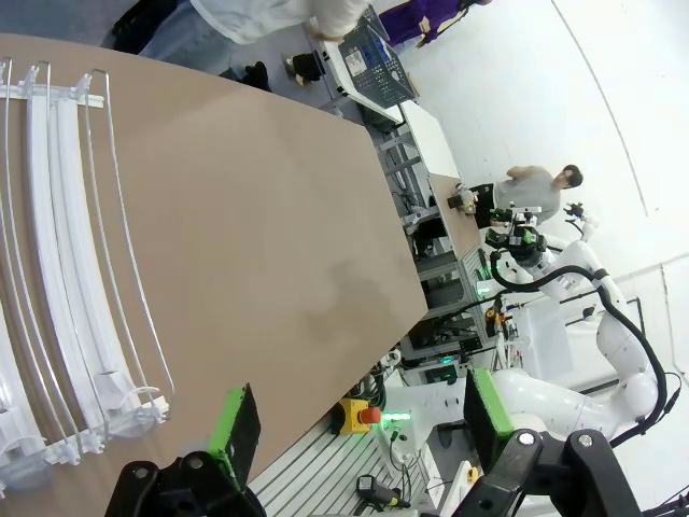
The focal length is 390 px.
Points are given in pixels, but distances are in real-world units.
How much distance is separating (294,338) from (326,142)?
508 millimetres

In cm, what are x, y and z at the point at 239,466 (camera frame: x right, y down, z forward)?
(-3.9, 6.6, 12.1)

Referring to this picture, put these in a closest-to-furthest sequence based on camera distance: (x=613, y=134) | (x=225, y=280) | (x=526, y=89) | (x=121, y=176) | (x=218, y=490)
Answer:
(x=218, y=490), (x=121, y=176), (x=225, y=280), (x=613, y=134), (x=526, y=89)

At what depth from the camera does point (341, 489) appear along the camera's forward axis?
79.0 cm

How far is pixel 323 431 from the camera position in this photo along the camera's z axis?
80.2 centimetres

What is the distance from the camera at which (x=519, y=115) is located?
388.8 centimetres

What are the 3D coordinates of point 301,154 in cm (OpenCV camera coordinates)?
(-10.2, -25.5, 76.8)

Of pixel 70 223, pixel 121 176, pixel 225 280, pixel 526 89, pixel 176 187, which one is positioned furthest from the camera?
pixel 526 89

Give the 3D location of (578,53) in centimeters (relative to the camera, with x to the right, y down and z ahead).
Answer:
(259.8, -258.2, 339.8)

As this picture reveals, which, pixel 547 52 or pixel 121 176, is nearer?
pixel 121 176

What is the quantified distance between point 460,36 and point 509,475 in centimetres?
512.1

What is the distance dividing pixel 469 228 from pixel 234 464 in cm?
307.1

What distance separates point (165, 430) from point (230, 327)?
166mm

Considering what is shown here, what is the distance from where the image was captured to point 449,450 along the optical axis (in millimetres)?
2945

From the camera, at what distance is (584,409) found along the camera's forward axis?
756mm

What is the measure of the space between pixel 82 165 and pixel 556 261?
104.5 cm

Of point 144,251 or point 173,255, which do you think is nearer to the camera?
point 144,251

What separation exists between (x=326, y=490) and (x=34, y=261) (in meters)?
0.707

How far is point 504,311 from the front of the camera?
274.9 cm

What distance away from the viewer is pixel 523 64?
3.738 meters

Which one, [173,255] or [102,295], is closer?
[102,295]

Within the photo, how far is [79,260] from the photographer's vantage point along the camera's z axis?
32.0 centimetres

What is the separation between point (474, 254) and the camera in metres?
2.895
